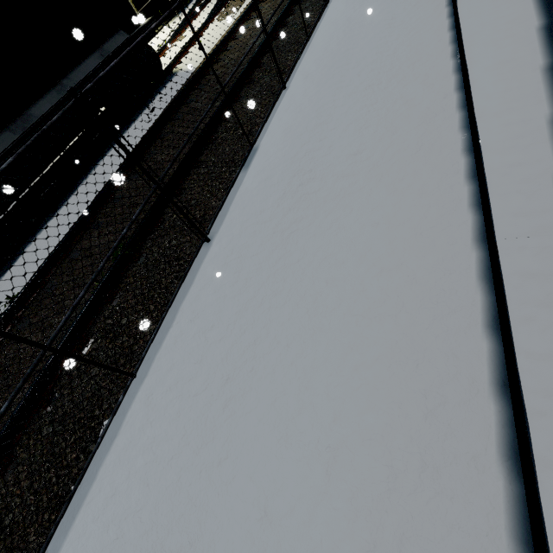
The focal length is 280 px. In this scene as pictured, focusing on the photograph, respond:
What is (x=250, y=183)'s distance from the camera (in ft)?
15.0

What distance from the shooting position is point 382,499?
7.05 ft

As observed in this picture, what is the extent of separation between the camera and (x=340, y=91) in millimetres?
5160

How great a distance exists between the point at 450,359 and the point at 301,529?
190 cm

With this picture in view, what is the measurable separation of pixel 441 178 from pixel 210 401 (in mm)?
3922

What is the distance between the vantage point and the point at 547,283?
2.08 meters

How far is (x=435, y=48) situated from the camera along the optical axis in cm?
517

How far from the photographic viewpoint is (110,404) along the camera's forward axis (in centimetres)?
303

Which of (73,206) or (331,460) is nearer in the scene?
(331,460)

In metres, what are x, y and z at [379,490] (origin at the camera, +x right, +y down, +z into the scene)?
(0.82, 1.69, 2.19)

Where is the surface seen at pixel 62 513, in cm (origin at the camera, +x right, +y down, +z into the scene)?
(-205, 227, 264)

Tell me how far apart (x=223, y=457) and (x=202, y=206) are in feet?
11.7

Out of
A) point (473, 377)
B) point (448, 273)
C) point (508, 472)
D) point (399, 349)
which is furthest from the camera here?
point (448, 273)

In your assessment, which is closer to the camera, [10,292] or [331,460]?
[331,460]

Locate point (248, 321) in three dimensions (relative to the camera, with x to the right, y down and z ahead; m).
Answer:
(-0.36, 0.57, 3.50)

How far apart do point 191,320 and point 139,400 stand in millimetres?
1053

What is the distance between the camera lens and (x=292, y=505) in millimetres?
2342

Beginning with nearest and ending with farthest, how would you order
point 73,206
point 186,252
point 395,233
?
point 395,233
point 186,252
point 73,206

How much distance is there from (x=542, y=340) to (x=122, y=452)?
12.7ft

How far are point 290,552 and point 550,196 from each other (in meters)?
3.69

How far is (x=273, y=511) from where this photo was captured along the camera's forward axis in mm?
2377

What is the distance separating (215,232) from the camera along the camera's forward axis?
4.25 metres

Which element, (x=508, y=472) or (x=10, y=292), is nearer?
(x=508, y=472)
